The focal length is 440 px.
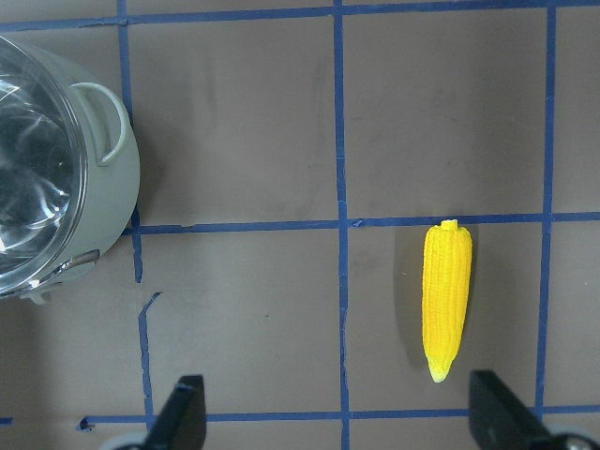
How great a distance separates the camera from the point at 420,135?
49.1 centimetres

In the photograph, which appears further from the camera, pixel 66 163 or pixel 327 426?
pixel 327 426

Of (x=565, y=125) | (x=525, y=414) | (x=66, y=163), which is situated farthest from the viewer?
(x=565, y=125)

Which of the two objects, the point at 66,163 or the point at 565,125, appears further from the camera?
the point at 565,125

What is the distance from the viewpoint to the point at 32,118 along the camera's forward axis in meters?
0.445

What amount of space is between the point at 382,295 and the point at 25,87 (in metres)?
0.433

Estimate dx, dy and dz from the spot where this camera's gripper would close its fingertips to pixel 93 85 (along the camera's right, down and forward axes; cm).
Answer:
(-18.9, -17.8, 20.9)

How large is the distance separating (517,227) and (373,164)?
0.181 meters

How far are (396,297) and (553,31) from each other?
1.123ft

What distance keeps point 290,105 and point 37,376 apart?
452 mm

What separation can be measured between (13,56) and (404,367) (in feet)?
1.670

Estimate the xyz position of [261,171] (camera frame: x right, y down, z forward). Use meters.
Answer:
(-0.046, -0.064, 0.499)

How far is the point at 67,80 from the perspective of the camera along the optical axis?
37.4 cm

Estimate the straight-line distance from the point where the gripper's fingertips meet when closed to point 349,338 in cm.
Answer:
37.2

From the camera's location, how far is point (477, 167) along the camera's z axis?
494 millimetres

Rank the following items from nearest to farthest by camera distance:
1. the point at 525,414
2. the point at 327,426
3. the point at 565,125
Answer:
1. the point at 525,414
2. the point at 565,125
3. the point at 327,426

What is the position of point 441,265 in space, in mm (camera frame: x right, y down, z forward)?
(150, 42, 468)

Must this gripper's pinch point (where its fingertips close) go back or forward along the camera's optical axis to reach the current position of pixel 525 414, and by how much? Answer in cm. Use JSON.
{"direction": "back", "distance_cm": 4.5}

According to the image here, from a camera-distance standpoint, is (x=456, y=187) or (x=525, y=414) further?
(x=456, y=187)

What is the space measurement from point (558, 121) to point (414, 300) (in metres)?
0.258

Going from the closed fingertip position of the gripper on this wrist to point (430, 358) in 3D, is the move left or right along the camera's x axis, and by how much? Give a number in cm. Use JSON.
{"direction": "right", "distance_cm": 13.5}

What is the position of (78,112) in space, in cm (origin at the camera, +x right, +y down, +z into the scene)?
(-18.7, -9.6, 36.5)

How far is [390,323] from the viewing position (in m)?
0.519

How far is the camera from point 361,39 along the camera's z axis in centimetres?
47.9

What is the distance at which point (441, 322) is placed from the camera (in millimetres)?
477

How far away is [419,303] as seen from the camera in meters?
0.515

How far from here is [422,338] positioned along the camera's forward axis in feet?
1.705
